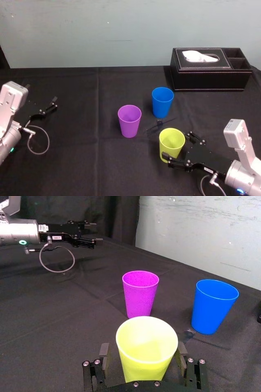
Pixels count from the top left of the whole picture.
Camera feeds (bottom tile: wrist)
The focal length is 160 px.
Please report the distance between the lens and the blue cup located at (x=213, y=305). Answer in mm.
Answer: 241 millimetres.
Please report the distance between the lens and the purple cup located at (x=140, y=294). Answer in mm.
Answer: 260 millimetres.
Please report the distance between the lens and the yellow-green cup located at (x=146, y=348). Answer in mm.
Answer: 207 millimetres.
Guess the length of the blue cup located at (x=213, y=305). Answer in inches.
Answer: 3.7 inches.
